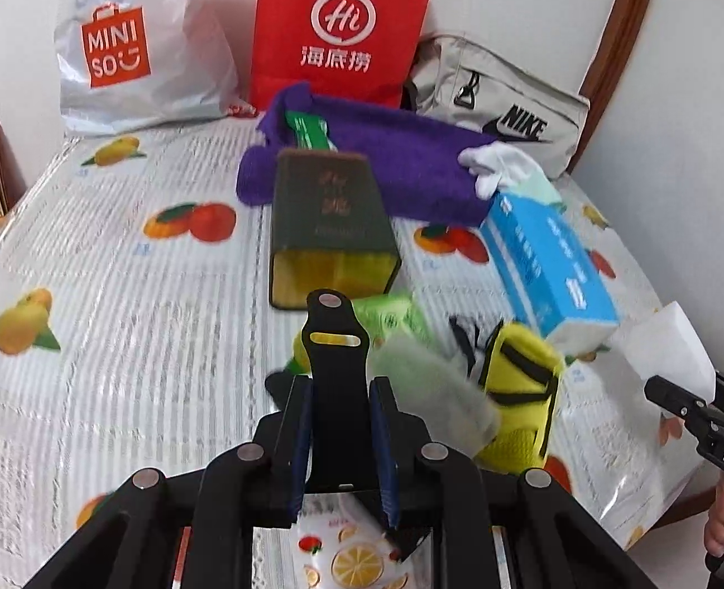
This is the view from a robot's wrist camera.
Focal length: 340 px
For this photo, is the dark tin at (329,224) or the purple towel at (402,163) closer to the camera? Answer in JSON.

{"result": "dark tin"}

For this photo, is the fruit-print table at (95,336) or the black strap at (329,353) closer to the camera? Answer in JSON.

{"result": "black strap"}

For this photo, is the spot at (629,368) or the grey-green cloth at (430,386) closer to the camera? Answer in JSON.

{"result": "grey-green cloth at (430,386)"}

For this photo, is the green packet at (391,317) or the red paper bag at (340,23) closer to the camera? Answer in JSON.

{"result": "green packet"}

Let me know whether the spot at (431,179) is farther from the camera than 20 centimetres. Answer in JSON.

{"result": true}

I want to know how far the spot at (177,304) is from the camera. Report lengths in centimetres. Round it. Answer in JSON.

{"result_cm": 21}

